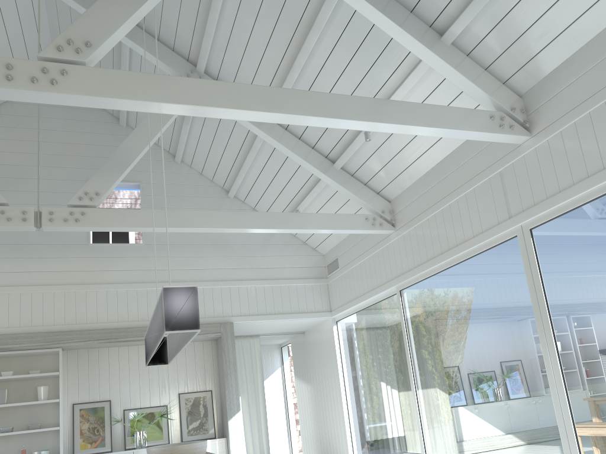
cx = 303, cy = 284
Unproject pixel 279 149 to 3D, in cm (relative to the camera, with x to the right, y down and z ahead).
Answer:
(-29, -165, 636)

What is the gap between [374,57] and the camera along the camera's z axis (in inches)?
192

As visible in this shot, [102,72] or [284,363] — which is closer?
[102,72]

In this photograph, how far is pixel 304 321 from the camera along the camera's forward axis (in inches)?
336

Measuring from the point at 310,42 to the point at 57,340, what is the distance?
4.93 m

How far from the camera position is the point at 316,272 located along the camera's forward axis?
28.1 feet

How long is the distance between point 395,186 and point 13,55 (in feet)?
17.4

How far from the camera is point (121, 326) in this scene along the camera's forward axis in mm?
7315

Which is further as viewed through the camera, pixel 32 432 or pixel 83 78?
pixel 32 432

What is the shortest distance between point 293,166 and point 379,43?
8.07 ft

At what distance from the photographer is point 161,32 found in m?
5.97

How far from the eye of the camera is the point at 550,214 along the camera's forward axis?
168 inches

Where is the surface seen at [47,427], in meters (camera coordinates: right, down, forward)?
(-3.51, 1.97, 7.15)

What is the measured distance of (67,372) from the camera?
23.9ft

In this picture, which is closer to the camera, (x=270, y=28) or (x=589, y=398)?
(x=589, y=398)

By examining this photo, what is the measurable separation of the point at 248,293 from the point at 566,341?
4.91m

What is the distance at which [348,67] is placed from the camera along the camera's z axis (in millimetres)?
5118

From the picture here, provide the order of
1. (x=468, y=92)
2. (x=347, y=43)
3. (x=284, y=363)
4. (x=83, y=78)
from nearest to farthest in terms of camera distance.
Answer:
(x=83, y=78) → (x=468, y=92) → (x=347, y=43) → (x=284, y=363)

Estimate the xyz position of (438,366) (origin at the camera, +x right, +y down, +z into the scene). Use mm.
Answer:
(1508, 918, 5792)

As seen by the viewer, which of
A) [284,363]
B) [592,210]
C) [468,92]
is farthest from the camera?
[284,363]

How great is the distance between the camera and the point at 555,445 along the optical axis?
14.1ft

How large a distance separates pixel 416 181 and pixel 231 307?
3.43 m

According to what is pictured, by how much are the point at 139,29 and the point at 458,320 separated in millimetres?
4866
